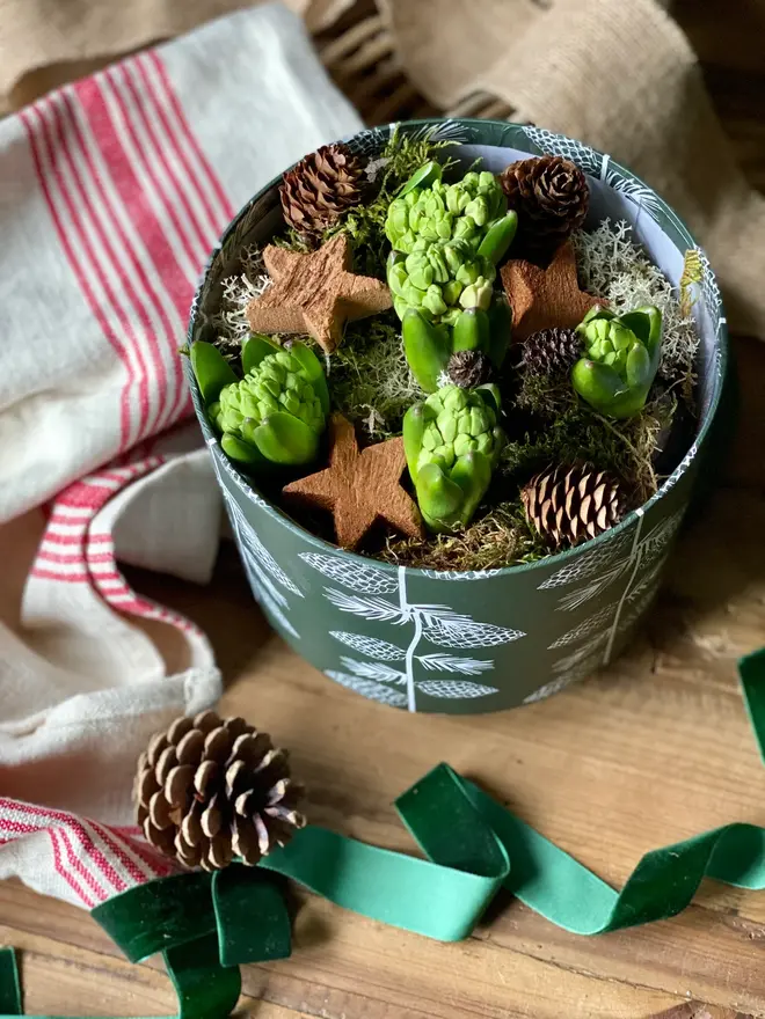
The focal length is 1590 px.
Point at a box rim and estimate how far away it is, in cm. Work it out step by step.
Location: (490, 571)
Edges: (189, 376), (727, 367)
Apparent size = √((727 - 189)² + (376 - 367)²) = 538 px
Physical size ≈ 20.7 cm
Distance = focal length · physical size / apparent size = 1590 · 20.7 / 538 = 61.2 cm
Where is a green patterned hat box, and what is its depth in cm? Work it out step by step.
Location: (483, 606)
Edges: (405, 708), (590, 152)
Apparent size = √((590 - 405)² + (708 - 152)²) = 586 px
Physical size ≈ 24.3 cm
Distance = focal length · physical size / apparent size = 1590 · 24.3 / 586 = 65.9 cm
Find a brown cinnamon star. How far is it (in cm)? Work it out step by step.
Location: (315, 293)
Edges: (249, 302), (386, 286)
Apparent size = √((386 - 249)² + (302 - 286)²) = 138 px
Physical size ≈ 5.6 cm
Distance = focal length · physical size / apparent size = 1590 · 5.6 / 138 = 64.5 cm
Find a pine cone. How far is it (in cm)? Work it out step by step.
Location: (215, 792)
Edges: (138, 767), (304, 822)
Apparent size = √((304 - 138)² + (822 - 767)²) = 175 px
Physical size ≈ 7.6 cm
Distance = focal length · physical size / apparent size = 1590 · 7.6 / 175 = 69.1 cm
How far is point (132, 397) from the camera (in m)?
0.75
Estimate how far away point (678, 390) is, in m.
0.66
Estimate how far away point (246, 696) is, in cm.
76.4
